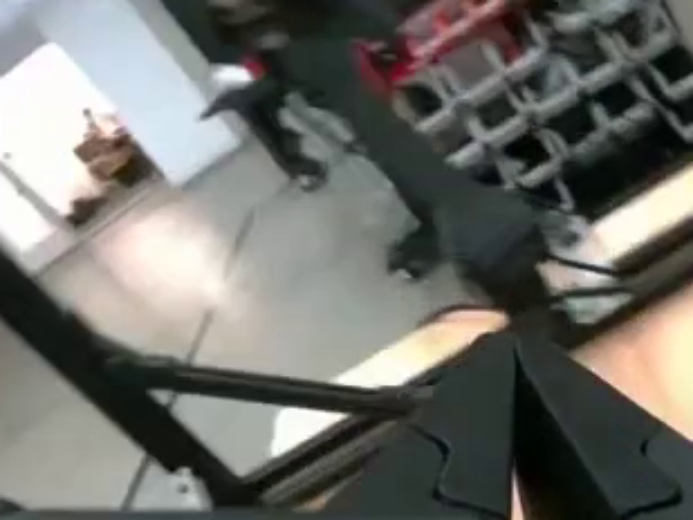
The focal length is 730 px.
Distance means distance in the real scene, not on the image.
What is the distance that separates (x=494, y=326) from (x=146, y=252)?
5.001m

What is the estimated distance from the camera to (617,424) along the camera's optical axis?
7.2cm

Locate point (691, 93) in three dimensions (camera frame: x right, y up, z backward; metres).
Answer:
(1.042, 0.504, -2.065)

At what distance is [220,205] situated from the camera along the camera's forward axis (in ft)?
16.949

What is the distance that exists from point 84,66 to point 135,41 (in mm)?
369

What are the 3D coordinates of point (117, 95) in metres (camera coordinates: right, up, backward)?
(-1.496, 1.098, -4.991)

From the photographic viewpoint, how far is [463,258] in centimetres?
62.7

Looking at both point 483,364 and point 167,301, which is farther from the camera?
point 167,301

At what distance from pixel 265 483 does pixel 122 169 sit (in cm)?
465.5

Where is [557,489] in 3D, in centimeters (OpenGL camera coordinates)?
(2.3, -2.5, -7.7)

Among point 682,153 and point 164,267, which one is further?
point 164,267

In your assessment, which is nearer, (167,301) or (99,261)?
(167,301)

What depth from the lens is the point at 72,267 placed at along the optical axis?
538.0cm

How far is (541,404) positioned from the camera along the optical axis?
81 millimetres

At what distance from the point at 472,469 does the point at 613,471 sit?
0.013 m

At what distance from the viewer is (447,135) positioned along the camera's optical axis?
7.327 ft

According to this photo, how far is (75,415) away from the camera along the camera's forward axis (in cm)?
394.2

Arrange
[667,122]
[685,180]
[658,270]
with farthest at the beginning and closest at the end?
[667,122] → [685,180] → [658,270]

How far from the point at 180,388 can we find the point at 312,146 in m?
2.215

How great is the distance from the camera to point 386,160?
658 mm

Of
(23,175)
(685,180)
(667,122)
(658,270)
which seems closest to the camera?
(658,270)

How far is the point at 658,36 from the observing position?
2.021 meters

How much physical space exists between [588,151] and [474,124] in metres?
0.366
